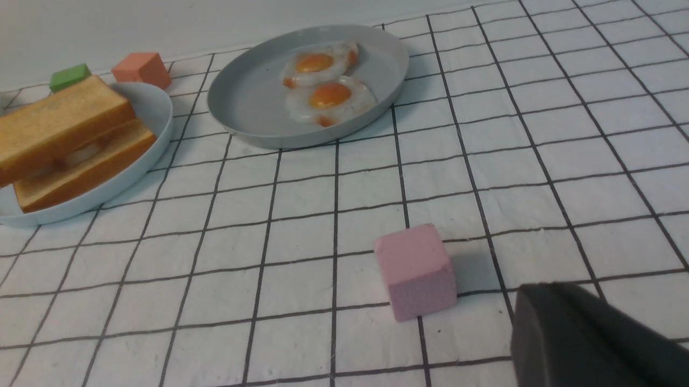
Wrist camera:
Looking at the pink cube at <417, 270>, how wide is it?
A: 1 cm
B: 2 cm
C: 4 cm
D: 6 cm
C
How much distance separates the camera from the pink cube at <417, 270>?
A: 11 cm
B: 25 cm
B
